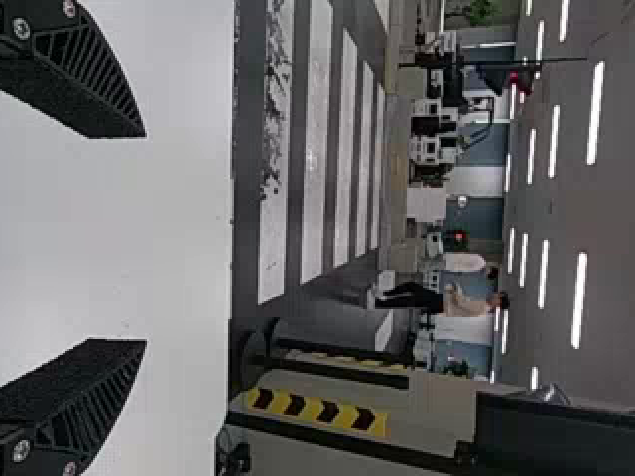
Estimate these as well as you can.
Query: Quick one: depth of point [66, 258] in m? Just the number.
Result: 0.36
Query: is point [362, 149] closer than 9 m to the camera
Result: Yes.
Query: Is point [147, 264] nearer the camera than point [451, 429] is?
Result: Yes.
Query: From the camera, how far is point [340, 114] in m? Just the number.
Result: 3.99
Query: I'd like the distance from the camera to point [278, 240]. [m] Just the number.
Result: 2.79
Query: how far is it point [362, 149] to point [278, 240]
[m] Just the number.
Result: 2.59
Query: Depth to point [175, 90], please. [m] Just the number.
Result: 0.49
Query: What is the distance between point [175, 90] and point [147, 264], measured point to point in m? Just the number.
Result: 0.20
